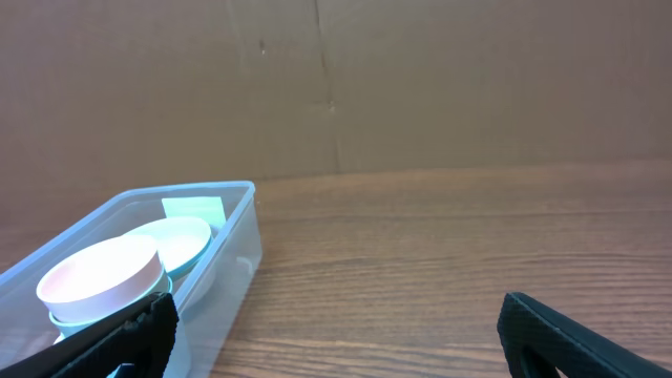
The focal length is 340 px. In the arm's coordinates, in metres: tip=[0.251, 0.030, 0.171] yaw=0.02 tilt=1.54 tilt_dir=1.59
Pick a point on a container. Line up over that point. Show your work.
Container: at (211, 290)
Where the gripper would land: below the picture
Gap right in the picture ≈ -0.120 m
Gap up in the picture ≈ 0.151 m
Picture right, in the arm's axes = (cos(yaw), sin(yaw)) = (cos(0.02), sin(0.02)) = (1.000, 0.020)
Picture up, in the arm's axes = (-sin(yaw), cos(yaw)) = (-0.020, 1.000)
Move = gap right * picture right + gap up * picture up = -0.120 * (1.000, 0.020) + 0.151 * (-0.020, 1.000) = (-0.123, 0.149) m
Target = tip + move = (0.251, 0.030) + (-0.123, 0.149) = (0.128, 0.179) m
Distance to move = sqrt((-0.123)^2 + 0.149^2) = 0.193 m
Lined up to begin with (within 0.02 m)? 0.193 >= 0.02, so no
